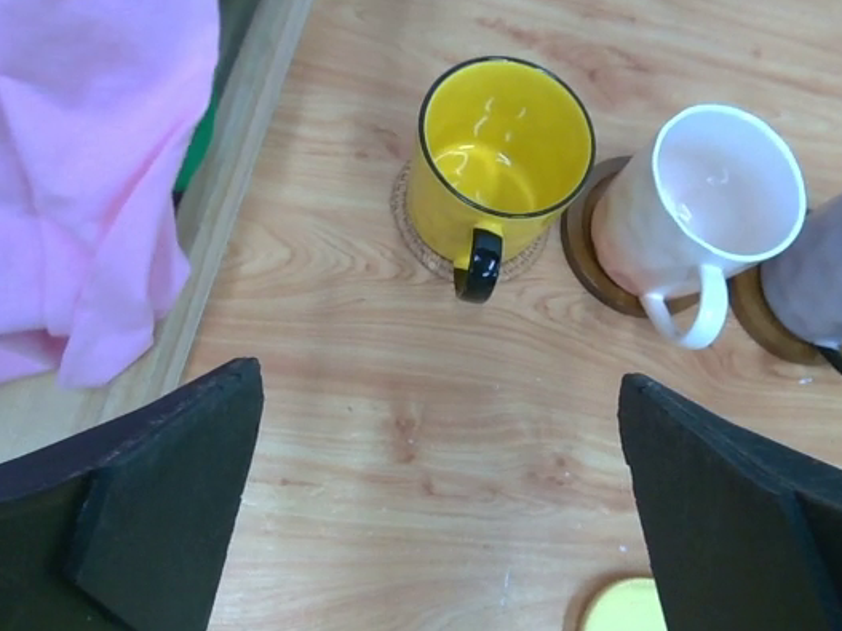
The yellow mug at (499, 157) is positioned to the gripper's right.
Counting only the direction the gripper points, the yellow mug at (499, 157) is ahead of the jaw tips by 9.4 inches.
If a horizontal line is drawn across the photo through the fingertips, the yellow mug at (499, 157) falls above it.
